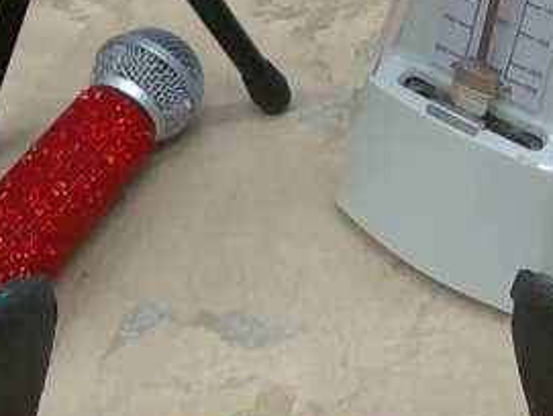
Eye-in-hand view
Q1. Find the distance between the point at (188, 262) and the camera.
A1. 326 mm

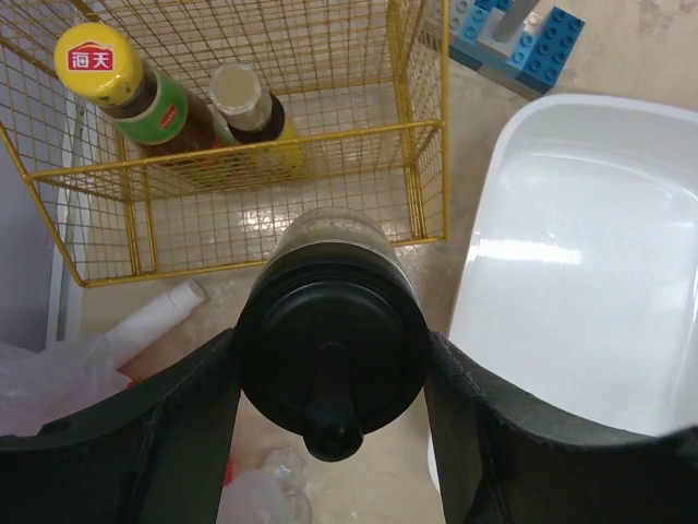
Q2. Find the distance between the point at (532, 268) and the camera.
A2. 411 mm

